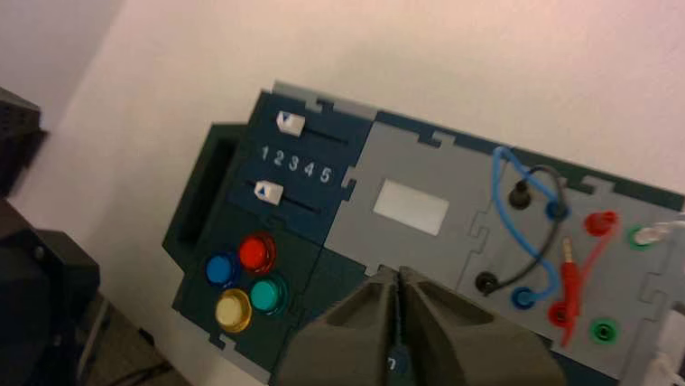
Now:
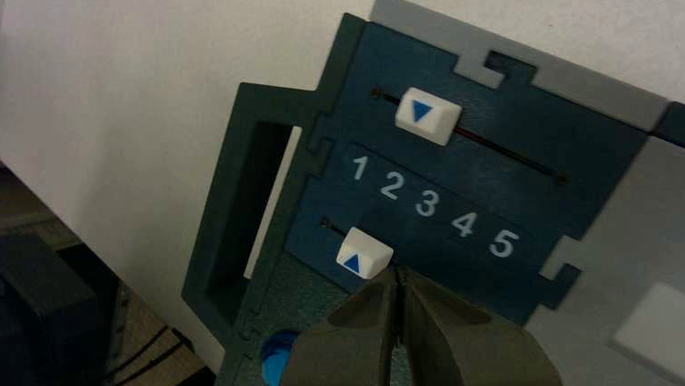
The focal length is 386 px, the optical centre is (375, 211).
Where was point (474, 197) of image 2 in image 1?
[312, 156]
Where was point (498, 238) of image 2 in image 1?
[323, 173]
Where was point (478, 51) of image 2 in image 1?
[313, 98]
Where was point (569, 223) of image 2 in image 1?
[350, 160]
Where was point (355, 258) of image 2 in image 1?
[262, 188]
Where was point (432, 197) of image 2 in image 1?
[296, 159]
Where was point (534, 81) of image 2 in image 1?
[333, 108]
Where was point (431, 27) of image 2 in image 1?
[296, 91]
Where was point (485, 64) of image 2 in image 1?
[315, 103]
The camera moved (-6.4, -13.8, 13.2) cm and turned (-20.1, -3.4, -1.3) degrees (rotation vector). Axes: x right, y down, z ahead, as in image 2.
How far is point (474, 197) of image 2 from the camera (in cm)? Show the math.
In image 1: (312, 156)
Lens distortion: small
Corrected for the turn = (312, 156) rotated by (20.1, 3.4, 1.3) degrees = (332, 4)
Shift in y = 4 − 197 = -193 px
Pixels from centre = 4 − 211 = -207 px
Depth = (focal length × move down − pixels from centre × move ahead) / shift = (386 × (-13.8) − (-207) × 13.2) / (-193) = (-5326.8 − (-2732.4)) / (-193) = -2594.4 / (-193) = 13.4 cm
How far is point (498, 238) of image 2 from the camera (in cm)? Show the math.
In image 1: (323, 173)
Lens distortion: small
Corrected for the turn = (323, 173) rotated by (20.1, 3.4, 1.3) degrees = (345, 25)
Shift in y = 25 − 238 = -213 px
Pixels from centre = 25 − 211 = -186 px
Depth = (focal length × move down − pixels from centre × move ahead) / shift = (386 × (-13.8) − (-186) × 13.2) / (-213) = (-5326.8 − (-2455.2)) / (-213) = -2871.6 / (-213) = 13.5 cm
